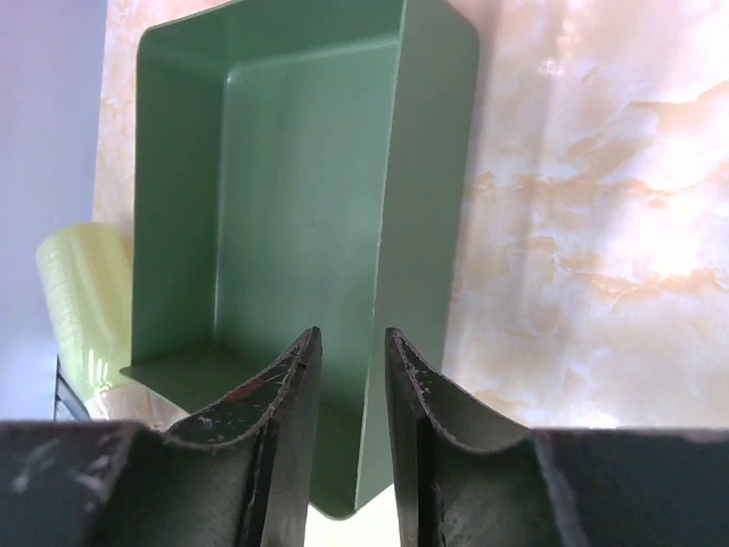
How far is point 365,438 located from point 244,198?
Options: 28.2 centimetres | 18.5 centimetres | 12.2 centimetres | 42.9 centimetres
18.5 centimetres
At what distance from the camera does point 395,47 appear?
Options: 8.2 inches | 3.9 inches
8.2 inches
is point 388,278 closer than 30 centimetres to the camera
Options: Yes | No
Yes
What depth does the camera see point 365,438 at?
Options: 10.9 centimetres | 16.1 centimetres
16.1 centimetres
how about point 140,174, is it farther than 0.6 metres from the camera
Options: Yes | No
No
